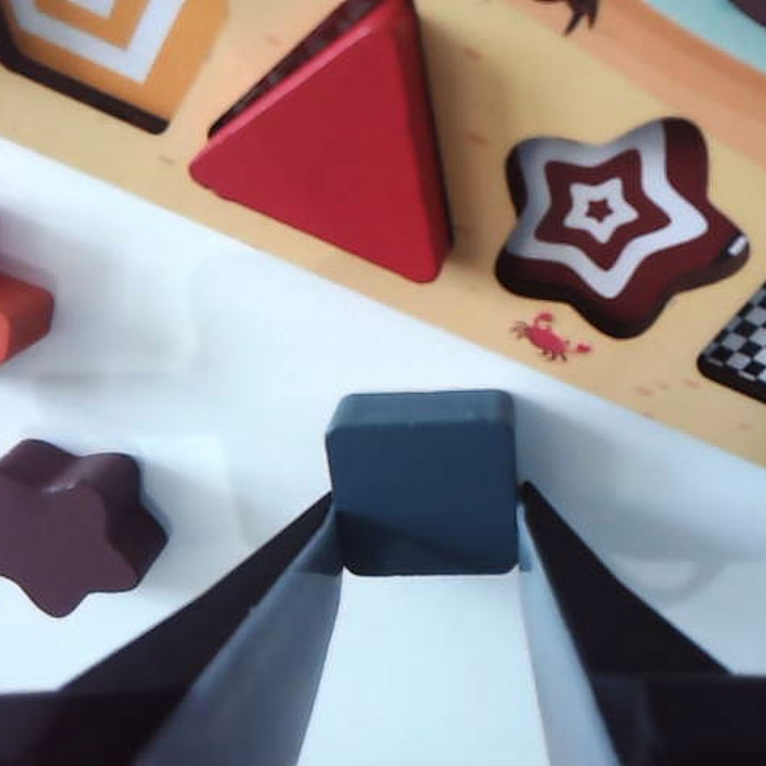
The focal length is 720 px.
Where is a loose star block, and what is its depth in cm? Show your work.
Position in the image: (61, 517)
Opposite edges: (21, 587), (111, 454)
Size in the image = sqrt((111 - 21)^2 + (587 - 454)^2) = 161 px
Real size ≈ 3.0 cm
Depth = focal length * real size / size in the image = 720 * 3.0 / 161 = 13.4 cm
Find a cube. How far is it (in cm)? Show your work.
Position in the image: (425, 476)
Opposite edges: (332, 487), (517, 481)
Size in the image = sqrt((517 - 332)^2 + (487 - 481)^2) = 185 px
Real size ≈ 3.1 cm
Depth = focal length * real size / size in the image = 720 * 3.1 / 185 = 12.1 cm
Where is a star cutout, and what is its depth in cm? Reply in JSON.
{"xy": [615, 217], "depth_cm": 10.0}
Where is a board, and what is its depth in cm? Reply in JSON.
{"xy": [479, 240], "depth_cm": 10.2}
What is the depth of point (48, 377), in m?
0.13
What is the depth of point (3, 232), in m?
0.12
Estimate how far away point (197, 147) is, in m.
0.10
